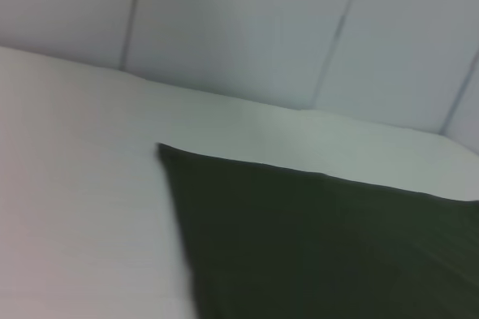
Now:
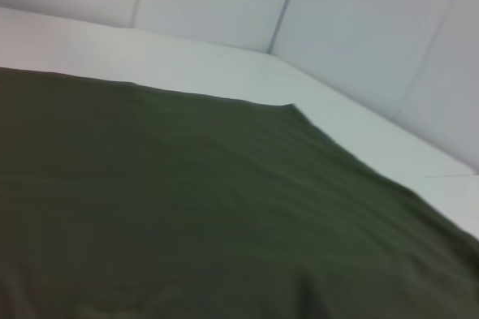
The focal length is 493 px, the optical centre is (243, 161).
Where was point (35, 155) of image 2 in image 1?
[259, 254]
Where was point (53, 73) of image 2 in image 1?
[258, 164]
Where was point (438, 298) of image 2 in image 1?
out of view
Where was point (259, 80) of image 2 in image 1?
[438, 168]
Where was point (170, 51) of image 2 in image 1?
[349, 135]
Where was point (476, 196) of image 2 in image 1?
out of view
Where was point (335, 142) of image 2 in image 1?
out of view
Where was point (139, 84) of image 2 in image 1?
[327, 174]
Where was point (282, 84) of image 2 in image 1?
[462, 173]
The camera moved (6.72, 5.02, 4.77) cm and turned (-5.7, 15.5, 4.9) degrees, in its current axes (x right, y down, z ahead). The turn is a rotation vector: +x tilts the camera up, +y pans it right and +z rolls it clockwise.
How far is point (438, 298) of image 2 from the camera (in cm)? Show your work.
Same point in image 1: out of view, so can't triangulate
Depth by eye ≈ 41.5 cm
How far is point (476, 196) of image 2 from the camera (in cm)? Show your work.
Same point in image 1: out of view, so can't triangulate
Depth by eye ≈ 72.6 cm
